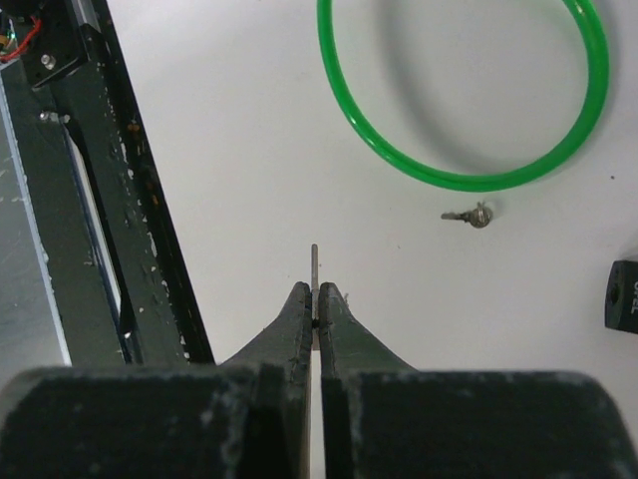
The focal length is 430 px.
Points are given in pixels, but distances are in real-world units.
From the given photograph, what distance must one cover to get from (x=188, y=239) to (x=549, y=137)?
0.303m

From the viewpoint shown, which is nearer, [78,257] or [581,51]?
[581,51]

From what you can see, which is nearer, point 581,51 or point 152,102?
point 581,51

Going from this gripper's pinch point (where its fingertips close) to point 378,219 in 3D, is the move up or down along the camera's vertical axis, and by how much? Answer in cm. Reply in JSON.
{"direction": "up", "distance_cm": 3.4}

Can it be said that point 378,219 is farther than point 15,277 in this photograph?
No

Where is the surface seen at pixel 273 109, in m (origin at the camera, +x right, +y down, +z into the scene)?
(-0.040, -0.113, 0.373)

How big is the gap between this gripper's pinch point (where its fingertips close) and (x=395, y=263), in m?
0.193

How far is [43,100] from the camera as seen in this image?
43.7 centimetres

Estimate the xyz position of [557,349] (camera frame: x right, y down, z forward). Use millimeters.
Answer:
(166, 77, 297)

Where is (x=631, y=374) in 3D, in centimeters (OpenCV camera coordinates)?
(20.8, 9.0, 28.4)

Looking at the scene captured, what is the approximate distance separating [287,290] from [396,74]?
0.645 feet

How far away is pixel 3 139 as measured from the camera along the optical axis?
45.0cm

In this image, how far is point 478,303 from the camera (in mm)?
313

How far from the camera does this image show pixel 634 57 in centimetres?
30.1

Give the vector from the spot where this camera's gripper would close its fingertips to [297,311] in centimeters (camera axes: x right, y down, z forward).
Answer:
(-0.4, 0.1, -3.5)

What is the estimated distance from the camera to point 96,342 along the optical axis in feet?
1.286

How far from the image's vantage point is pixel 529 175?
0.303 metres

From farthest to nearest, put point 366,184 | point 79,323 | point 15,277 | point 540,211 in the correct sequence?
point 15,277 → point 79,323 → point 366,184 → point 540,211

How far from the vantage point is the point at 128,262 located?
395 millimetres

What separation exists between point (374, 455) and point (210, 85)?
40.7 centimetres

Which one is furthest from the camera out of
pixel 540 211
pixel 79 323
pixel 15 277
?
pixel 15 277

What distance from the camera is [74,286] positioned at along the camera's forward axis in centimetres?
40.5

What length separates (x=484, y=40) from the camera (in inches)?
13.01

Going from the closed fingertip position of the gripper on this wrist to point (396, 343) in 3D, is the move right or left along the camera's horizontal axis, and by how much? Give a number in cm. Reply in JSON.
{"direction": "right", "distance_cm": 6.0}

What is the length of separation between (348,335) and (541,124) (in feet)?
0.946

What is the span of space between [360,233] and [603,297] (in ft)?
0.577
